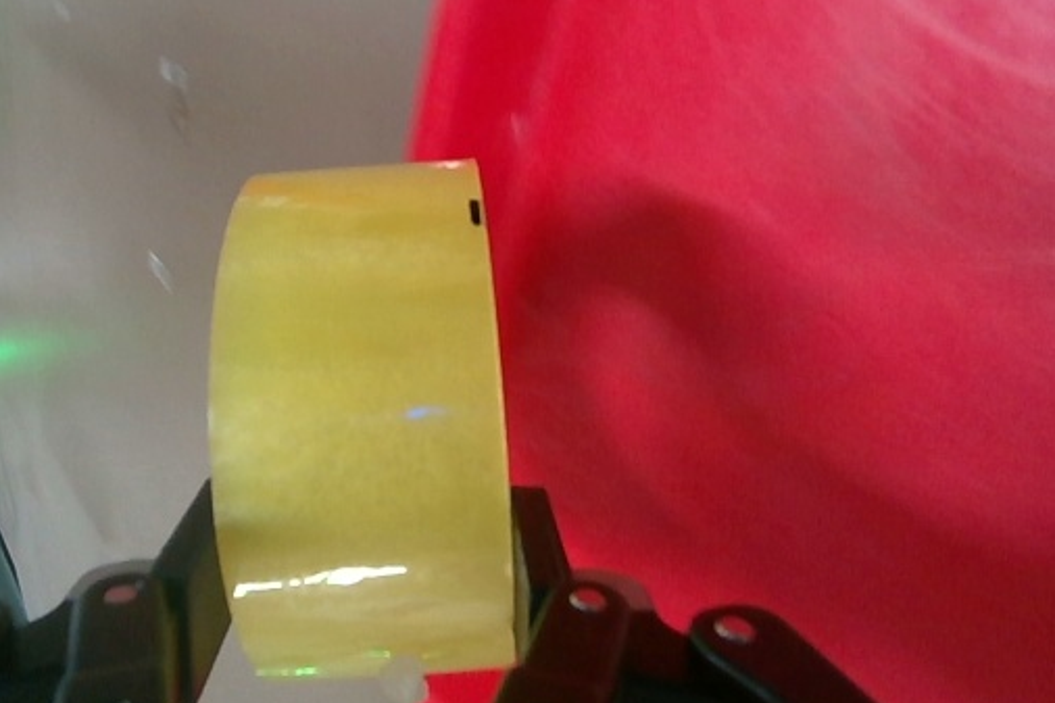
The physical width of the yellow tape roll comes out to 4.6 centimetres.
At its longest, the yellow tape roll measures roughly 8.9 centimetres.
